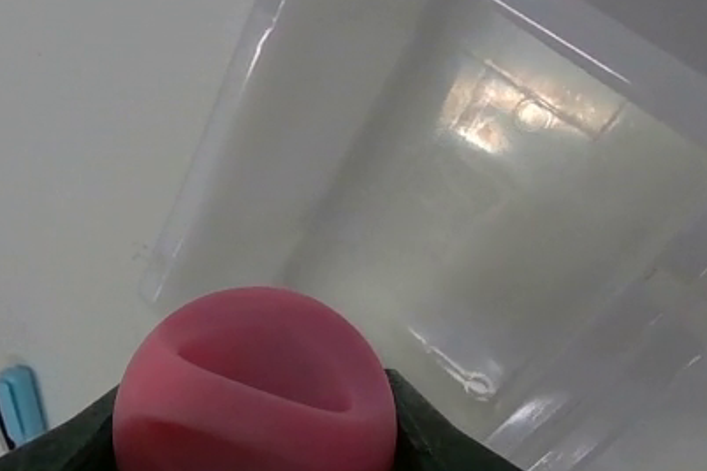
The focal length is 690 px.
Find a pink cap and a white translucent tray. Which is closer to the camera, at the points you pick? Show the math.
Pink cap: pixel (255, 406), depth ~ 9.9 cm
White translucent tray: pixel (444, 152), depth ~ 23.6 cm
Comparison: 9.9 < 23.6
Closer: pink cap
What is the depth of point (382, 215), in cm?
25.7
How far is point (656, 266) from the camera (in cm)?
20.6
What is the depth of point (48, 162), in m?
0.359
